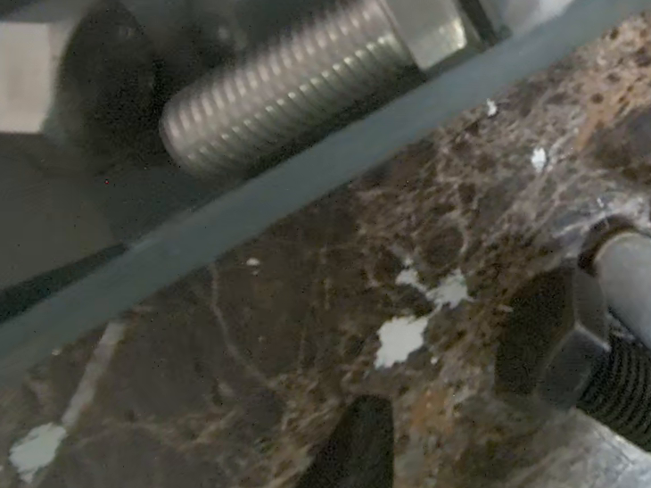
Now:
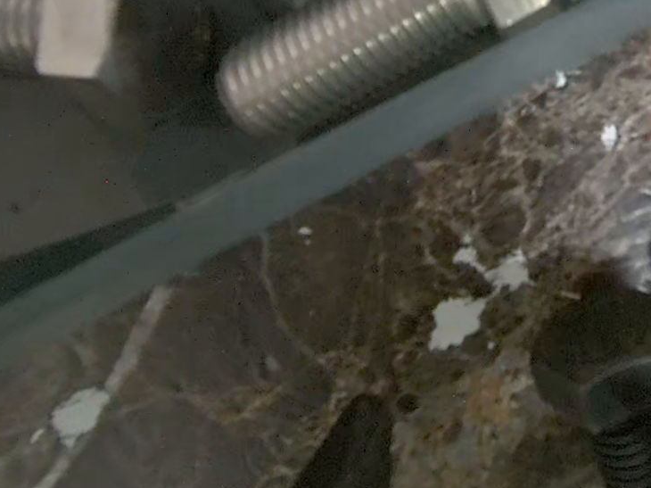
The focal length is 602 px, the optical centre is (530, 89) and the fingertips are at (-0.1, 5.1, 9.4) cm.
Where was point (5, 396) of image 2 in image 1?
out of view
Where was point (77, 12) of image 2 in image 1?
[22, 73]
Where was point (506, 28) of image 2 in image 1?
[429, 69]
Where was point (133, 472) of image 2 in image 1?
out of view
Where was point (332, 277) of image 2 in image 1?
[279, 305]
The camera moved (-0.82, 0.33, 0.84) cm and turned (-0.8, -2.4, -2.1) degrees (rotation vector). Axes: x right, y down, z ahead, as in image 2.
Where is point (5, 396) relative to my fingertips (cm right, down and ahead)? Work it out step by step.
Same point in image 1: out of view, so can't triangulate
Depth by eye ≈ 9.9 cm
Right of the camera ≈ -8.7 cm
Down from the camera ≈ 4.7 cm
Offset = (right, down, depth) - fingertips = (-8.7, 4.7, 9.9) - (-0.1, 5.1, 9.4) = (-8.6, -0.4, 0.5) cm
If I closed now, would that point be between the fingertips? no
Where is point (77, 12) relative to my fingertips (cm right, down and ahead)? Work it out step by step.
Same point in image 1: (22, 73)
Lens distortion: small, but non-square pixels can throw off triangulation
Depth by eye ≈ 7.6 cm
Right of the camera = (x - centre x) * depth / focal length = (77 - 530) * 7.6 / 602 = -5.7 cm
Down from the camera = (y - centre y) * depth / focal length = (12 - 89) * 7.6 / 602 = -1.0 cm
Offset = (right, down, depth) - fingertips = (-5.7, -1.0, 7.6) - (-0.1, 5.1, 9.4) = (-5.6, -6.1, -1.8) cm
If I closed now, would that point be between the fingertips? no
